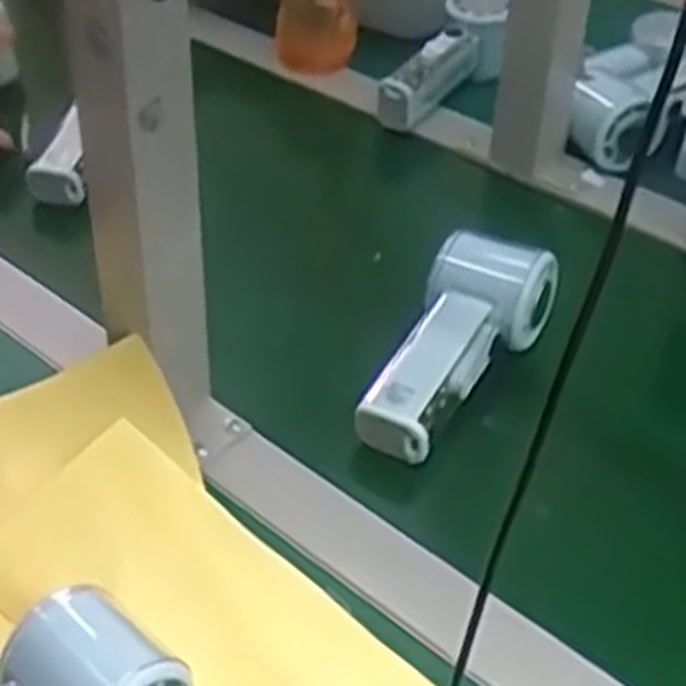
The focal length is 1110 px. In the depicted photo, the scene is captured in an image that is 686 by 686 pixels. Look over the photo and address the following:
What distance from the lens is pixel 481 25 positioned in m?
0.879

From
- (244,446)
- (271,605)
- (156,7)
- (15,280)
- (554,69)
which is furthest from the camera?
(15,280)

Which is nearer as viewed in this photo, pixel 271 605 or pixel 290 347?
pixel 271 605

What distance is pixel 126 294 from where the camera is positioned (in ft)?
1.758

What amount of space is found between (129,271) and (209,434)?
10.3cm

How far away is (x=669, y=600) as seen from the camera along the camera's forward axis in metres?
0.816

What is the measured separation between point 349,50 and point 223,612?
550 mm

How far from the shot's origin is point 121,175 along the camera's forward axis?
488mm

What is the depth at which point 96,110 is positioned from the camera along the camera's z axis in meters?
0.465

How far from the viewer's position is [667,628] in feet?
2.685

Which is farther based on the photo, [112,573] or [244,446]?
[244,446]

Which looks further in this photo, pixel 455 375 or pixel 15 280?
pixel 15 280

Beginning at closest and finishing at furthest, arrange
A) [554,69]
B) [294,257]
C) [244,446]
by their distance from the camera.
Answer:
[244,446] < [554,69] < [294,257]

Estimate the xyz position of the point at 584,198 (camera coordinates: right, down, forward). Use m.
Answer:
(0.170, -0.102, 0.797)

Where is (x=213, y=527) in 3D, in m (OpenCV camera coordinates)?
(-0.062, 0.087, 0.527)

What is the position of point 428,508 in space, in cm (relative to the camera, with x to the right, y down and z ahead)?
(6.3, 12.3, 84.6)

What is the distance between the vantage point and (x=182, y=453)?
54.6 centimetres

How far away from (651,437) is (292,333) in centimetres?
41.4

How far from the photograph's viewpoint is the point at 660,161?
80.7 cm

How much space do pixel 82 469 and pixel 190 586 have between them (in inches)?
3.19

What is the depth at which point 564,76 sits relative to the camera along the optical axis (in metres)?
0.770

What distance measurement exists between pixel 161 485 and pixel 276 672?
10.7 centimetres

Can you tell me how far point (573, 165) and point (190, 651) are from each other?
46.3 cm
